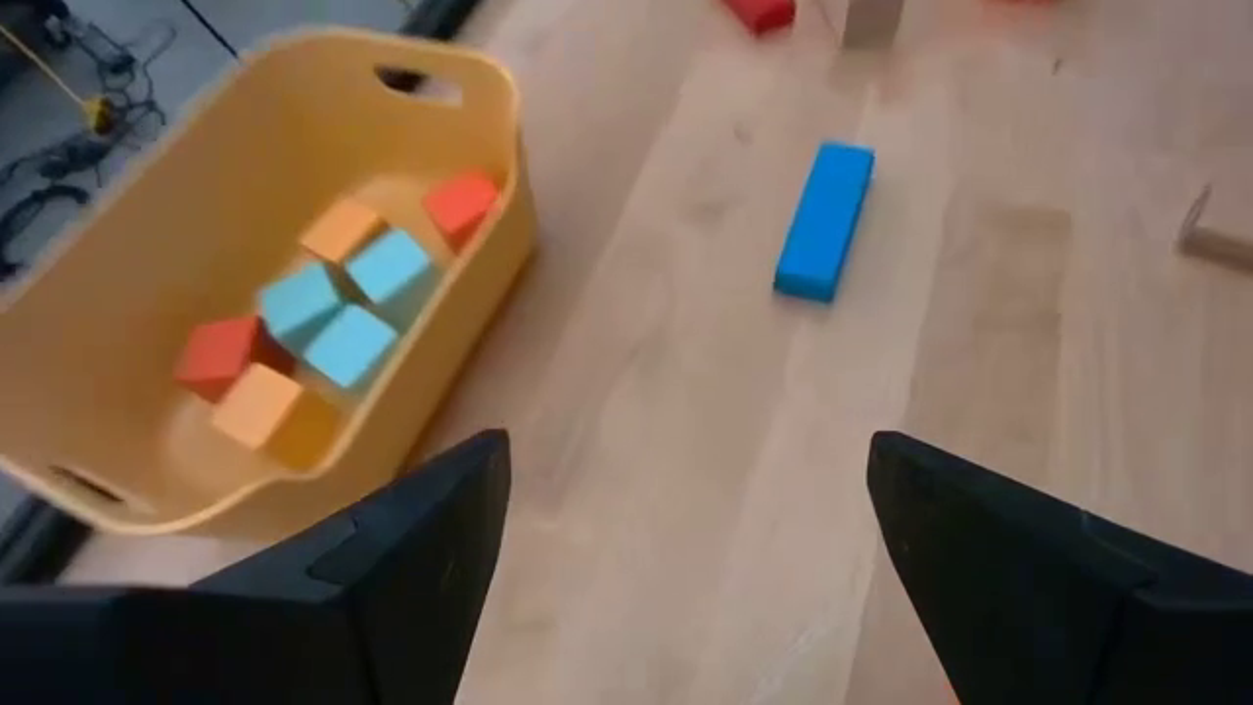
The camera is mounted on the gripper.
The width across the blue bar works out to 1.0 inches.
